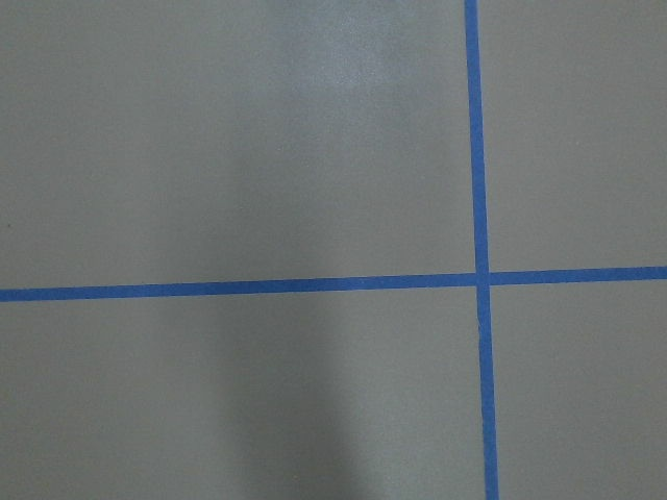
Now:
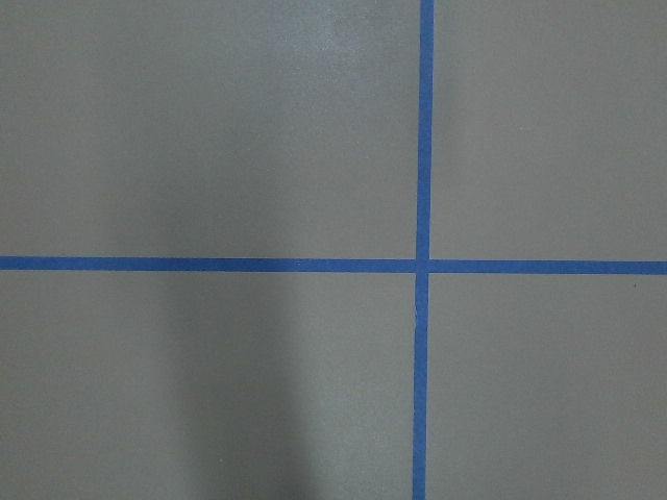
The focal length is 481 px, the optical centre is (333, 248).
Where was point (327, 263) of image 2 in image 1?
[390, 279]
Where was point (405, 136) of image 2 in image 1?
[459, 157]
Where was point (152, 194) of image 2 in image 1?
[224, 222]
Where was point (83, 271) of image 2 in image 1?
[162, 297]
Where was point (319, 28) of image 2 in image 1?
[372, 63]
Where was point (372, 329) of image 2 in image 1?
[437, 342]
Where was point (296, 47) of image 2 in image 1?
[352, 81]
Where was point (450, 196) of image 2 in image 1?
[505, 211]
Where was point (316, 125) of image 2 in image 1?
[373, 151]
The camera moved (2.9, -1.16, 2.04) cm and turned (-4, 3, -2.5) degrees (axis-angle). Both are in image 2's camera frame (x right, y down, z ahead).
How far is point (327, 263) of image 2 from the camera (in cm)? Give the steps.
In image 1: (390, 279)
Lens distortion: small
Corrected for the turn = (390, 279) rotated by (4, -3, 2.5) degrees = (364, 247)
Shift in x = 364 - 327 = 37 px
Pixels from centre = 364 - 333 = 31 px
Depth = (focal length * move right - pixels from centre * move ahead) / shift = (481 * 2.9 - 31 * 2.04) / 37 = (1394.9 - 63.24) / 37 = 1331.66 / 37 = 36.0 cm
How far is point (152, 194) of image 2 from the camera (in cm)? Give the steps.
In image 1: (224, 222)
Lens distortion: small
Corrected for the turn = (224, 222) rotated by (4, -3, 2.5) degrees = (198, 182)
Shift in x = 198 - 152 = 46 px
Pixels from centre = 198 - 333 = -135 px
Depth = (focal length * move right - pixels from centre * move ahead) / shift = (481 * 2.9 - (-135) * 2.04) / 46 = (1394.9 - (-275.4)) / 46 = 1670.3 / 46 = 36.3 cm
